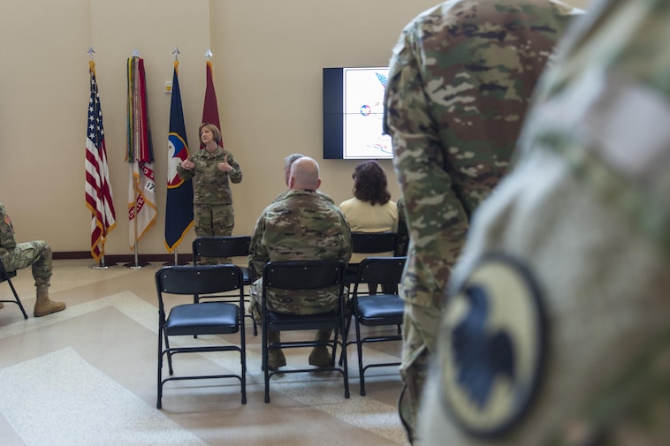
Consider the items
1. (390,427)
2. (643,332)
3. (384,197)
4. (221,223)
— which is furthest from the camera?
(221,223)

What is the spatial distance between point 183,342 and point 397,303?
1.62 m

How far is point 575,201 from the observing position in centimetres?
33

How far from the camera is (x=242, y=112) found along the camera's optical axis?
679cm

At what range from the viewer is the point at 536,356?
1.12ft

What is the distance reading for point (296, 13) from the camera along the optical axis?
6.71 m

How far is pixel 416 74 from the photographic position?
1.28 m

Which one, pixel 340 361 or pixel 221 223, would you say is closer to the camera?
pixel 340 361

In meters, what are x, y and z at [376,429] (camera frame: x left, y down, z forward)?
(-0.20, 1.00, 2.76)

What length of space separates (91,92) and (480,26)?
5.91 m

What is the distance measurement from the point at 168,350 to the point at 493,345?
2962 mm

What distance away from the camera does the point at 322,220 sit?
3.19 meters

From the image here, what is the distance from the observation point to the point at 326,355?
11.5ft

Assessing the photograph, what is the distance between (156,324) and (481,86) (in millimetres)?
3700

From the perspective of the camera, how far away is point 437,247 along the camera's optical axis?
48.1 inches

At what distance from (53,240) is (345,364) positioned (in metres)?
4.89

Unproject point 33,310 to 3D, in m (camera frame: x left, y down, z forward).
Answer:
(2.57, 0.75, 4.70)

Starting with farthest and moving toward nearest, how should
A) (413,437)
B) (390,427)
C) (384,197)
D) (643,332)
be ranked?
(384,197)
(390,427)
(413,437)
(643,332)

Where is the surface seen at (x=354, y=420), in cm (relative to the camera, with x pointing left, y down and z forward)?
(-9, 99, 285)

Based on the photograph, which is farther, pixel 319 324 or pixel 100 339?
pixel 100 339

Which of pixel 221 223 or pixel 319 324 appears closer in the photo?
pixel 319 324

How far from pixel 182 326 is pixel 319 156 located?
13.8 ft

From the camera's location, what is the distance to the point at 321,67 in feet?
22.3
